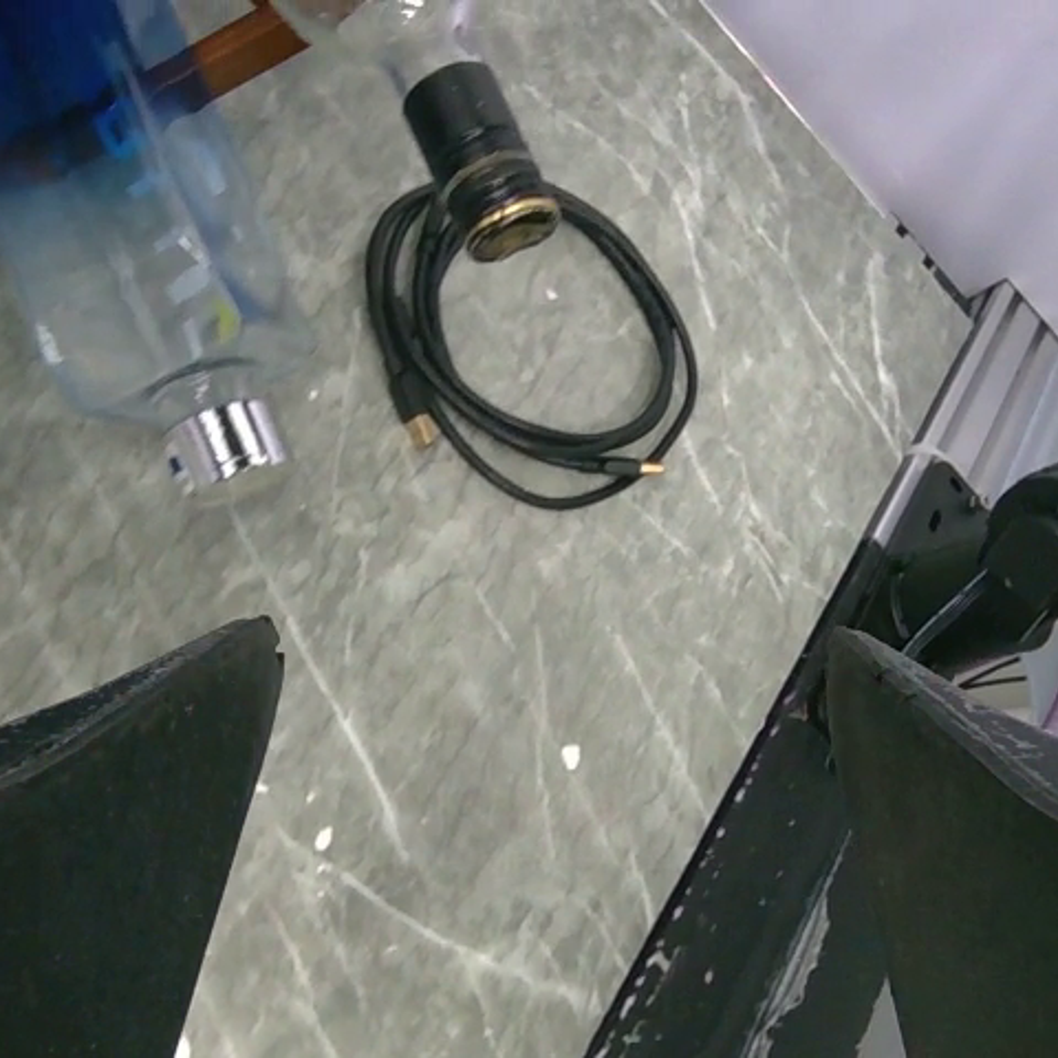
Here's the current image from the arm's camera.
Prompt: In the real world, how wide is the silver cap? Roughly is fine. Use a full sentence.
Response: The real-world width of the silver cap is close to 32 mm.

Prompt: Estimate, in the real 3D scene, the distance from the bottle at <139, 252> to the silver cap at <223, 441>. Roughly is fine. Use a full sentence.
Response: The distance of the bottle at <139, 252> from the silver cap at <223, 441> is about 58 mm.

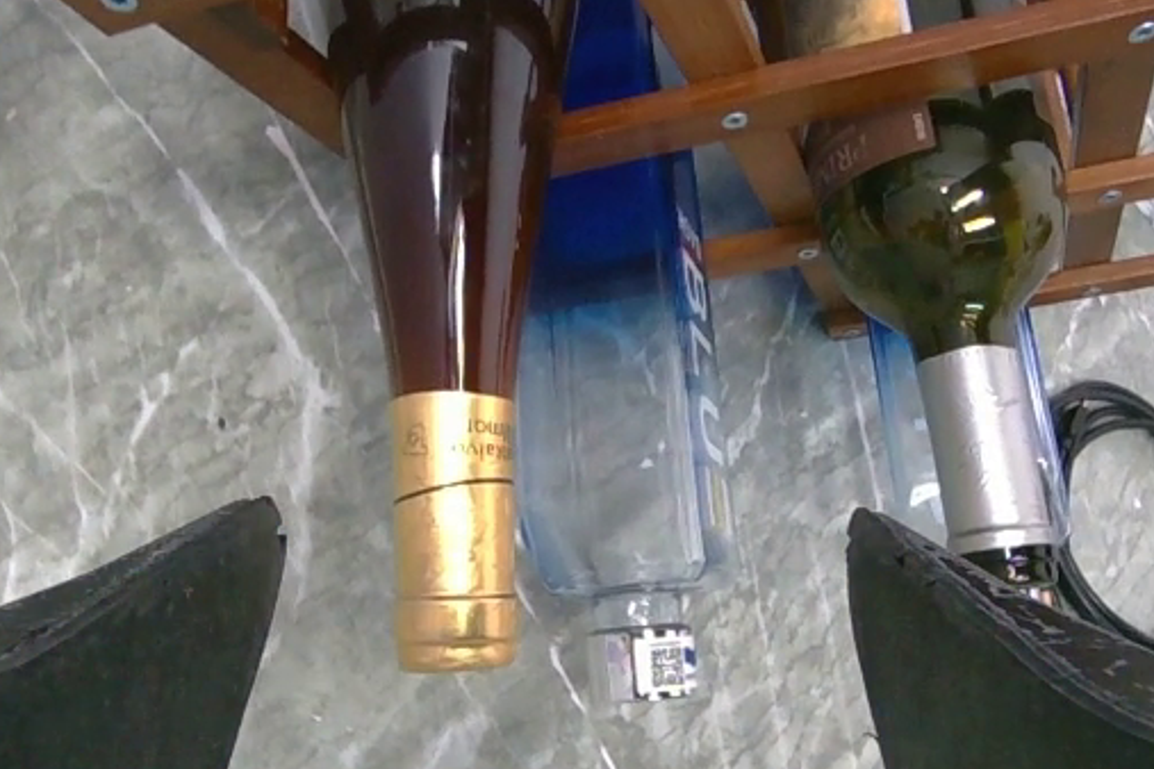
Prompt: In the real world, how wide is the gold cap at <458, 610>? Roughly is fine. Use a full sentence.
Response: The real-world width of the gold cap at <458, 610> is close to 27 mm.

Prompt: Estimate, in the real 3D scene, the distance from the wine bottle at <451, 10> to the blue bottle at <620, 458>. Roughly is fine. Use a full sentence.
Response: The distance of the wine bottle at <451, 10> from the blue bottle at <620, 458> is about 133 mm.

